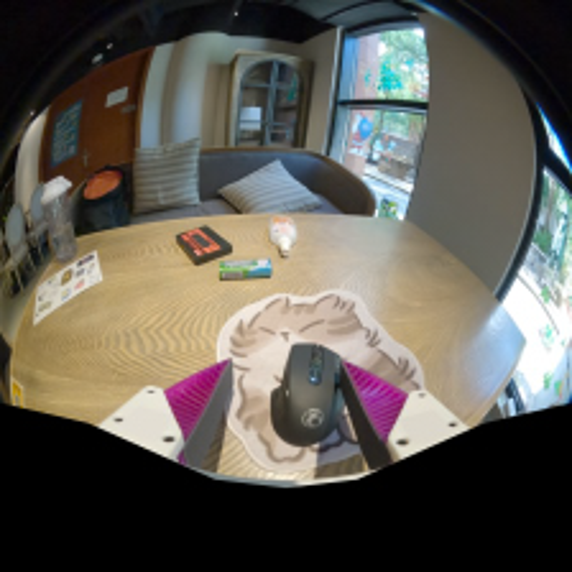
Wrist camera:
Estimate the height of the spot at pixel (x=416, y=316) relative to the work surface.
Its height is 0.000 m.
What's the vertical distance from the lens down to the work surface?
The camera is at 0.228 m.
